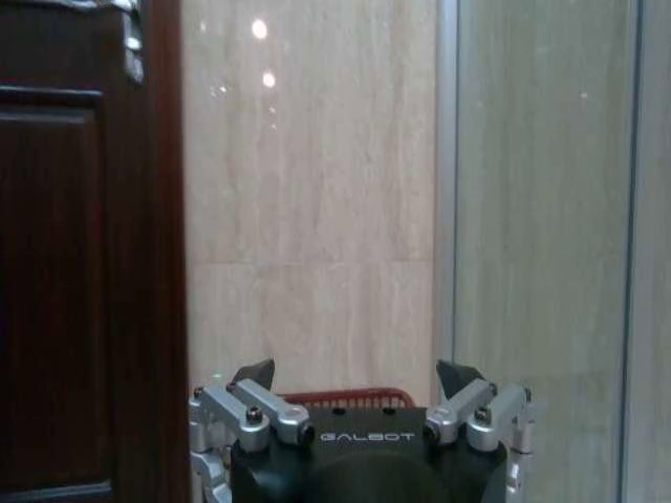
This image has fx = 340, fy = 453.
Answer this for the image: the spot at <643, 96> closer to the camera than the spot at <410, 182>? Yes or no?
Yes.

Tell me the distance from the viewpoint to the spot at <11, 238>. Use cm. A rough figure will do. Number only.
70

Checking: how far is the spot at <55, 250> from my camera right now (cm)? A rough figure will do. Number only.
71

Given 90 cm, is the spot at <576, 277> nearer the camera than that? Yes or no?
Yes.

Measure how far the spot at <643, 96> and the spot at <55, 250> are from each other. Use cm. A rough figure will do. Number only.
99

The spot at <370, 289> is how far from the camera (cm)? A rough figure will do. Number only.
70

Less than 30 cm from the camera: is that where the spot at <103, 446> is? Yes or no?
No.

